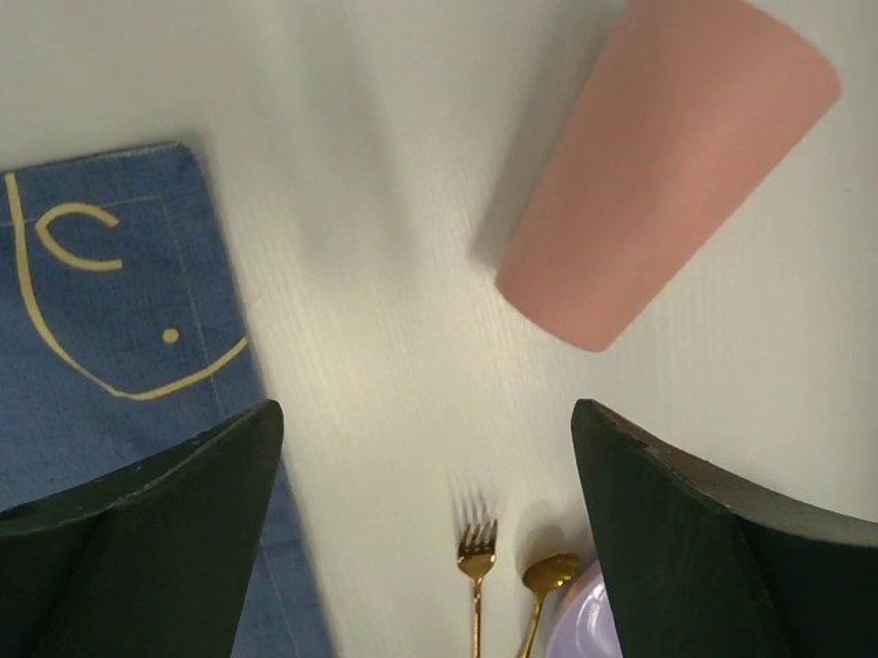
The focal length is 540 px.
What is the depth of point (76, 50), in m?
0.214
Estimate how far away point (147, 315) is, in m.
0.245
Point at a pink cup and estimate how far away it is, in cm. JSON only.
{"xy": [666, 151], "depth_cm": 18.5}
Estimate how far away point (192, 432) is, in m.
0.273
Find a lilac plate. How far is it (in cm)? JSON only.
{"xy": [576, 624], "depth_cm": 36.1}
